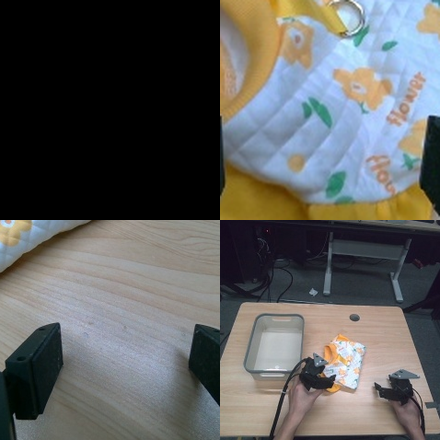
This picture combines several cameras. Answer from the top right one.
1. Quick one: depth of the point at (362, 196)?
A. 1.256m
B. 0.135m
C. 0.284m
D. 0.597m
B
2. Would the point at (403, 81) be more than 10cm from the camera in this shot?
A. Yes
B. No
A
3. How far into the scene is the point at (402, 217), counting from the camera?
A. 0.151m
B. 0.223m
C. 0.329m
A
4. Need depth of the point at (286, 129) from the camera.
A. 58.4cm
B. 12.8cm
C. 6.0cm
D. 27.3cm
B
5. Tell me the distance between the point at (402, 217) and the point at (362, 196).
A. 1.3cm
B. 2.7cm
B
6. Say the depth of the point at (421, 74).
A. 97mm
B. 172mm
B
